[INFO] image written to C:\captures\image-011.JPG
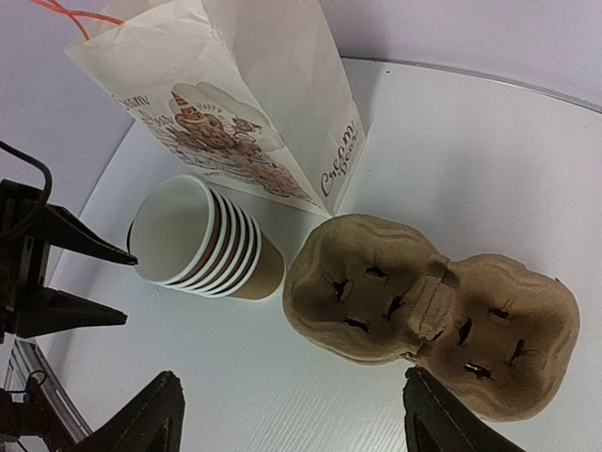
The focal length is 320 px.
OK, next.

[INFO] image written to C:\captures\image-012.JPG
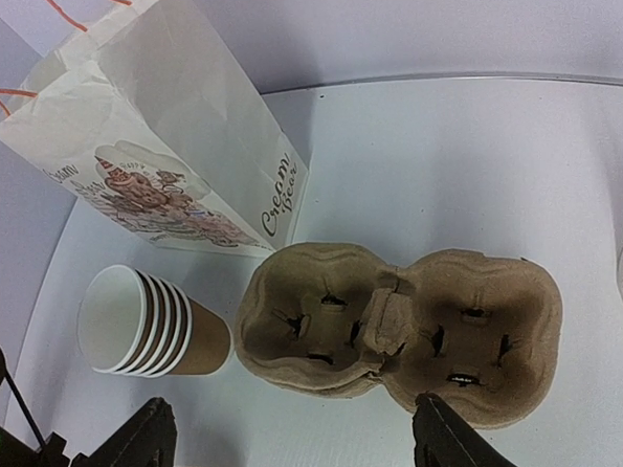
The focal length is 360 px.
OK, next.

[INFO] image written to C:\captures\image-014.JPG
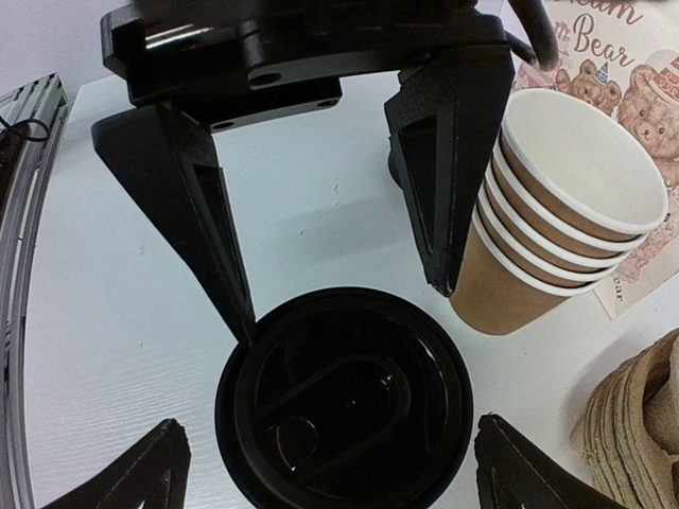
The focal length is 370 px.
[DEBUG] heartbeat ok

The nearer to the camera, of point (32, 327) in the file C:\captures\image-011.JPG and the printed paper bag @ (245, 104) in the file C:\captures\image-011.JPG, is point (32, 327) in the file C:\captures\image-011.JPG.
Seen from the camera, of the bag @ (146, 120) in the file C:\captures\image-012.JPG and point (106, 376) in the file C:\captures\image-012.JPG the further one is point (106, 376) in the file C:\captures\image-012.JPG.
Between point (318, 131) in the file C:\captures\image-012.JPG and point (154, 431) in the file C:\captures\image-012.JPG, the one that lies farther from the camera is point (318, 131) in the file C:\captures\image-012.JPG.
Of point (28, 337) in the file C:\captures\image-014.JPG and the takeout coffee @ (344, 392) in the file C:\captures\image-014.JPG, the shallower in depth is the takeout coffee @ (344, 392) in the file C:\captures\image-014.JPG.
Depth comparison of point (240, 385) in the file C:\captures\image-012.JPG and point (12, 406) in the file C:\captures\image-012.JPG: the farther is point (12, 406) in the file C:\captures\image-012.JPG.
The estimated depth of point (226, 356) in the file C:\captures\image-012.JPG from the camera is 336 mm.
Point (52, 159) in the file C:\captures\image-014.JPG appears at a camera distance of 311 mm.
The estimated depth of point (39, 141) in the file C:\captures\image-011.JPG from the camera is 459 mm.
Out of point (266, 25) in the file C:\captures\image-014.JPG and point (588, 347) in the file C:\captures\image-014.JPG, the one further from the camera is point (588, 347) in the file C:\captures\image-014.JPG.
